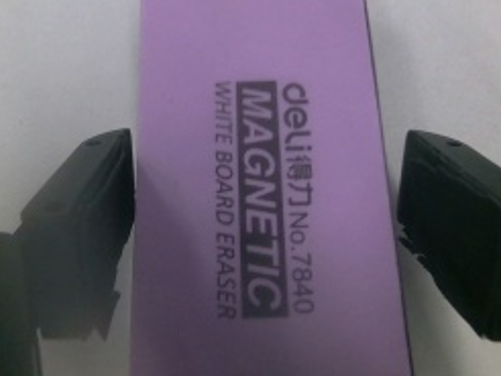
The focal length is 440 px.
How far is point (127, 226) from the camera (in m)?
0.086
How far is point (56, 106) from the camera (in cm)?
12.4
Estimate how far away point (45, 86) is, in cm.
12.6
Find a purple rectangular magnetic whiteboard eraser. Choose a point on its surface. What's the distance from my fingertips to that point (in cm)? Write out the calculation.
Where the fingertips would meet: at (262, 157), depth ≈ 11.2 cm
Purple rectangular magnetic whiteboard eraser: at (267, 295), depth ≈ 8.1 cm
Forward = object depth - fingertip depth = 8.1 - 11.2 = -3.1 cm
Right of the fingertips ≈ -0.1 cm
Down from the fingertips ≈ 2.3 cm
Total distance = sqrt(forward^2 + right^2 + down^2) = sqrt((-3.1)^2 + (-0.1)^2 + 2.3^2) = 3.9 cm
